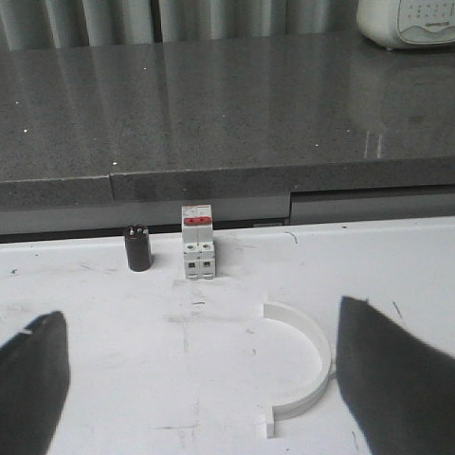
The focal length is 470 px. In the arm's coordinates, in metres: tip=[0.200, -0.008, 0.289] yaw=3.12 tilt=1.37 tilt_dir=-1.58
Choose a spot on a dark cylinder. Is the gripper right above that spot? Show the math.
Dark cylinder: pixel (136, 234)
Spot straight below the gripper: below the picture
Error right in the picture ≈ -0.091 m
Error up in the picture ≈ 0.363 m
Picture right, in the arm's axes = (cos(yaw), sin(yaw)) = (cos(3.12), sin(3.12)) = (-1.000, 0.022)
Picture up, in the arm's axes = (-sin(yaw), cos(yaw)) = (-0.022, -1.000)
Move = error right · picture right + error up · picture up = -0.091 · (-1.000, 0.022) + 0.363 · (-0.022, -1.000) = (0.083, -0.365) m
Goal = tip + move = (0.200, -0.008) + (0.083, -0.365) = (0.283, -0.373) m
Length of the move = √(0.083² + (-0.365)²) = 0.374 m
Lined up (within 0.02 m)? 0.374 ≥ 0.02, so no
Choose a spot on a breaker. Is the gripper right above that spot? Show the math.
Breaker: pixel (196, 217)
Spot straight below the gripper: below the picture
Error right in the picture ≈ -0.020 m
Error up in the picture ≈ 0.363 m
Picture right, in the arm's axes = (cos(yaw), sin(yaw)) = (cos(3.12), sin(3.12)) = (-1.000, 0.022)
Picture up, in the arm's axes = (-sin(yaw), cos(yaw)) = (-0.022, -1.000)
Move = error right · picture right + error up · picture up = -0.020 · (-1.000, 0.022) + 0.363 · (-0.022, -1.000) = (0.012, -0.363) m
Goal = tip + move = (0.200, -0.008) + (0.012, -0.363) = (0.212, -0.371) m
Length of the move = √(0.012² + (-0.363)²) = 0.363 m
Lined up (within 0.02 m)? 0.363 ≥ 0.02, so no
